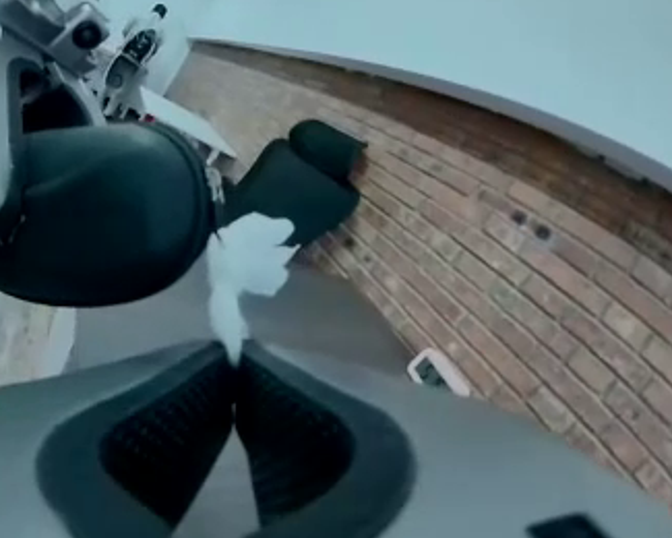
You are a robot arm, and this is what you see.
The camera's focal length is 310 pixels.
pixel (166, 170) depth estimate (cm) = 8.2
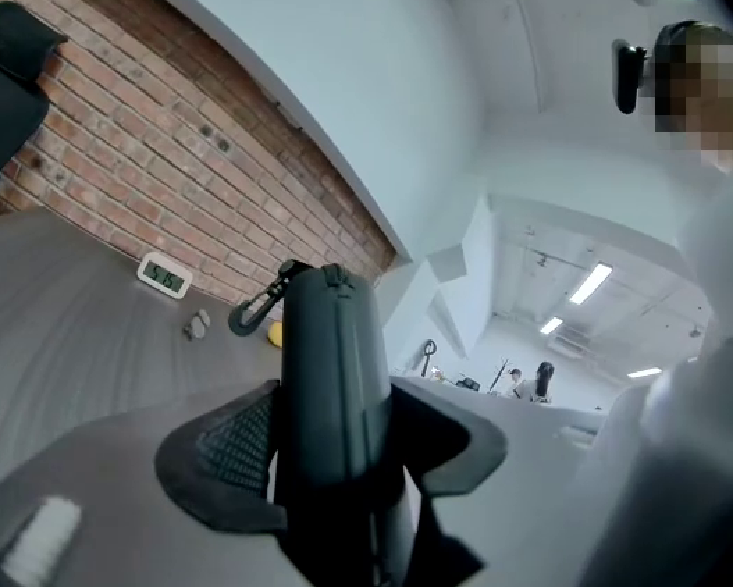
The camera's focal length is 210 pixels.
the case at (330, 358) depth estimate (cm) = 8.3
